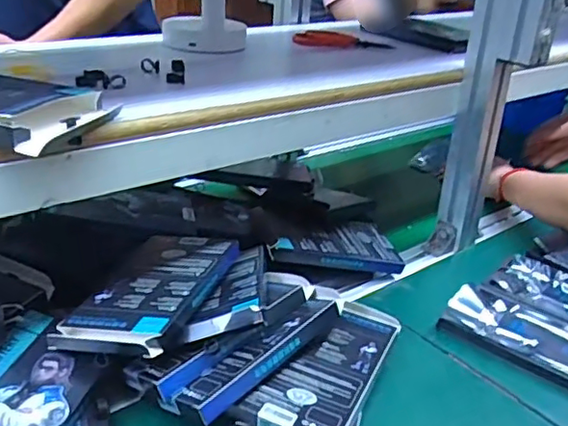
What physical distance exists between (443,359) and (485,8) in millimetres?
386

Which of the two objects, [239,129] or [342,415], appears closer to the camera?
[342,415]

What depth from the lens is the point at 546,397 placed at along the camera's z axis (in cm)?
55.8

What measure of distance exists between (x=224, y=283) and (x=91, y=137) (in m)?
0.198

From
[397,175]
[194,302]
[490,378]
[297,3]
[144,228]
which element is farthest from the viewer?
[397,175]

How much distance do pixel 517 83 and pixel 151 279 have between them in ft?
3.591

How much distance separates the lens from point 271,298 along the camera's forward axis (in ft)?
1.831

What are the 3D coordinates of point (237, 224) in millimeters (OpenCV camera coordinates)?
(-55, 13, 719)

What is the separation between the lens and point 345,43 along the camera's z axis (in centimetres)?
78.1

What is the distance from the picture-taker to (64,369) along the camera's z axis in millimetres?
481

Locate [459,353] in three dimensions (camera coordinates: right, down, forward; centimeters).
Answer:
(17.4, 13.9, 60.3)

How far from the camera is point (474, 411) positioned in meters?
0.546

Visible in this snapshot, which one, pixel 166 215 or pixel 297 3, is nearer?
pixel 166 215

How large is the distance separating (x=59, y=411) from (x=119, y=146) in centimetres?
20.3

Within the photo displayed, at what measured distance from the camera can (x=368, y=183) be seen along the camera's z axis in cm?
157.4

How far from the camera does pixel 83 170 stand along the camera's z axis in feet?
1.479

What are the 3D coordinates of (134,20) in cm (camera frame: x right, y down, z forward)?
(-28.5, -36.5, 115.4)

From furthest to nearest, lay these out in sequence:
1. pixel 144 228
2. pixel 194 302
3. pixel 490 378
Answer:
pixel 144 228, pixel 490 378, pixel 194 302

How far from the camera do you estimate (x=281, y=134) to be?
0.569 m

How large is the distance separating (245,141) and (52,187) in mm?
176

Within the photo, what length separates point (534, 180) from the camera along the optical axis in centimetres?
79.7

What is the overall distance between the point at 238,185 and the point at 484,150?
0.346 meters

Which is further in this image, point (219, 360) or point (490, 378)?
point (490, 378)
